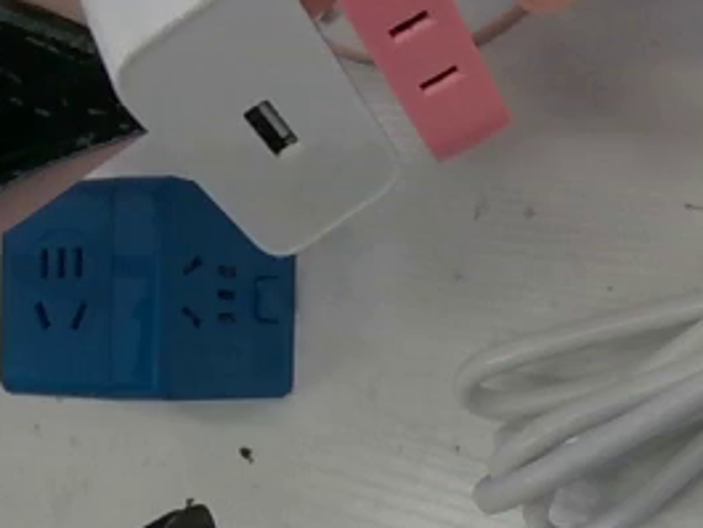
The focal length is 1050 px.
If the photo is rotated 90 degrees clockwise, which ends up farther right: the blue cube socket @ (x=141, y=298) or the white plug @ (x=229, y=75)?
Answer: the white plug
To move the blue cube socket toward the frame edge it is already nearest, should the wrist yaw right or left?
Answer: right
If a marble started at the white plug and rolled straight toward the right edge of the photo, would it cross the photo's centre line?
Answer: yes
